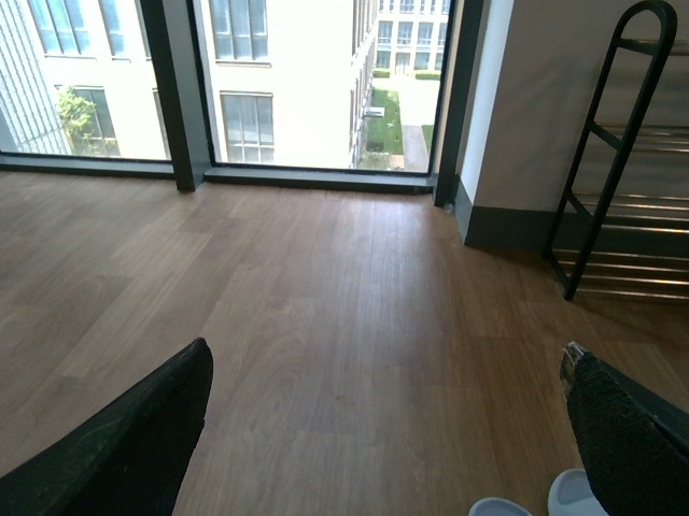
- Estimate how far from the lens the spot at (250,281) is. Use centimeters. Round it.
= 98
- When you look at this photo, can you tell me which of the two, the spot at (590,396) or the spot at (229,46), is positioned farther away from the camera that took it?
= spot at (229,46)
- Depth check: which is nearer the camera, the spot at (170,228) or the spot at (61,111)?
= spot at (170,228)
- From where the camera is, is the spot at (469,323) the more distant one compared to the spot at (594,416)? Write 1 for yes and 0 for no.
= 1
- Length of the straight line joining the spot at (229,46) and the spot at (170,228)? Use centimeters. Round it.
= 66
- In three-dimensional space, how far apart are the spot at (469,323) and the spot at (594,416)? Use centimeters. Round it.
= 80
